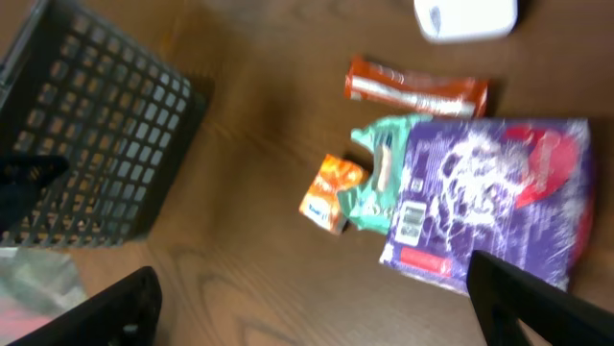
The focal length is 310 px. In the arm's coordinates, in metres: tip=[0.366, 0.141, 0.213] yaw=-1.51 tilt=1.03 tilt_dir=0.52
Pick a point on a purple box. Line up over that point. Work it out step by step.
Purple box: at (495, 197)
Where the gripper would land: (459, 309)
Error right in the image: about 0.048 m
Error up in the image: about 0.065 m
Image right, in the arm's axes = (cos(yaw), sin(yaw)) = (cos(-1.51), sin(-1.51)) = (0.061, -0.998)
Image up, in the arm's axes = (-sin(yaw), cos(yaw)) = (0.998, 0.061)
Move = error right * image right + error up * image up = 0.048 * (0.061, -0.998) + 0.065 * (0.998, 0.061) = (0.068, -0.044) m
Target = tip + move = (0.366, 0.141) + (0.068, -0.044) = (0.434, 0.097) m
Length of the move = sqrt(0.068^2 + (-0.044)^2) = 0.081 m
Lined up before the move (within 0.02 m)? 0.081 >= 0.02, so no
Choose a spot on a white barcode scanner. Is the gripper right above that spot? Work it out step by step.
White barcode scanner: at (455, 20)
Where the gripper would land: (459, 309)
Error right in the image: about 0.054 m
Error up in the image: about 0.252 m
Image right, in the arm's axes = (cos(yaw), sin(yaw)) = (cos(-1.51), sin(-1.51)) = (0.061, -0.998)
Image up, in the arm's axes = (-sin(yaw), cos(yaw)) = (0.998, 0.061)
Move = error right * image right + error up * image up = 0.054 * (0.061, -0.998) + 0.252 * (0.998, 0.061) = (0.255, -0.039) m
Target = tip + move = (0.366, 0.141) + (0.255, -0.039) = (0.621, 0.102) m
Length of the move = sqrt(0.255^2 + (-0.039)^2) = 0.258 m
Lined up (within 0.02 m)? 0.258 >= 0.02, so no
